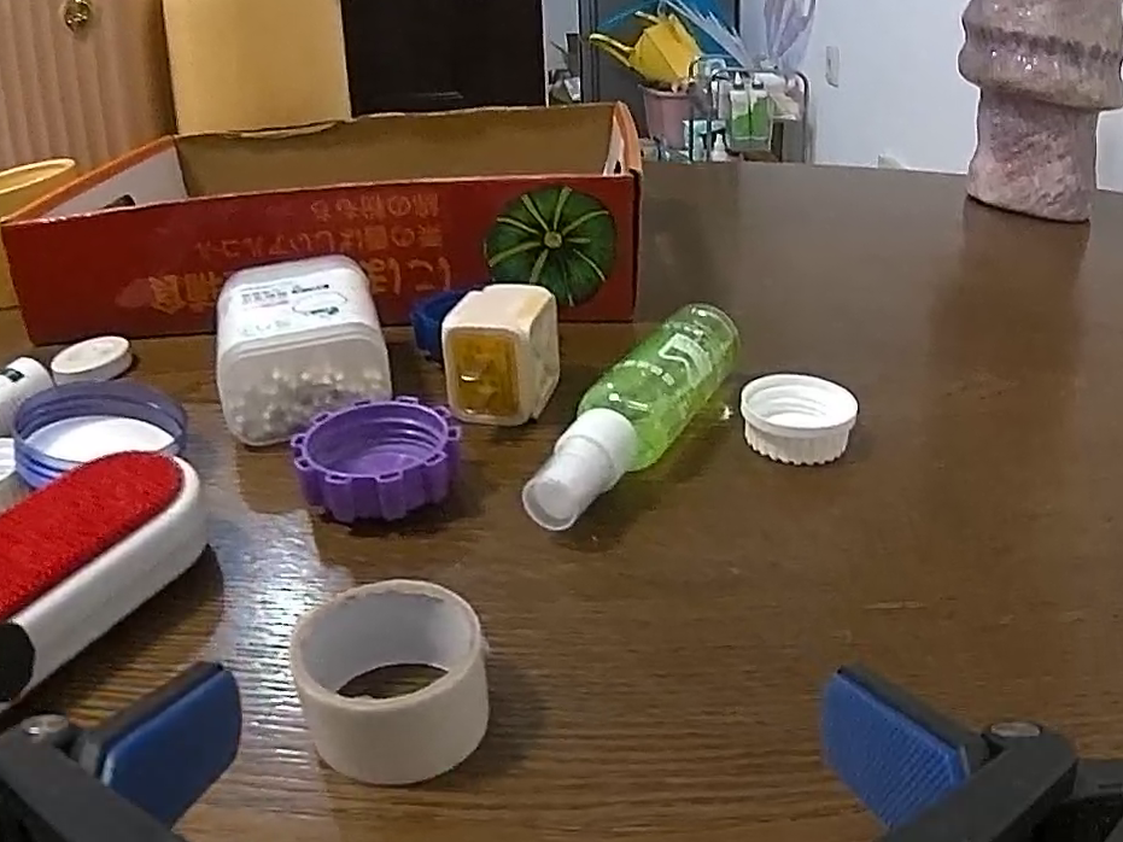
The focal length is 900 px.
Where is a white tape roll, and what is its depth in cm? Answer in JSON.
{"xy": [414, 736], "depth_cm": 18.1}
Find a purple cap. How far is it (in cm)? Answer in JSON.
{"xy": [374, 457], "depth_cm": 28.8}
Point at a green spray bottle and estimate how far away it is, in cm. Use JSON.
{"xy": [642, 403], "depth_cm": 28.8}
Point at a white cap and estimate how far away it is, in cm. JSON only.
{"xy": [595, 452], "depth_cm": 26.5}
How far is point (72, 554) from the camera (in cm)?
21.6
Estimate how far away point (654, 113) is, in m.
2.696
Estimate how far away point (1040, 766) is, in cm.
7.6
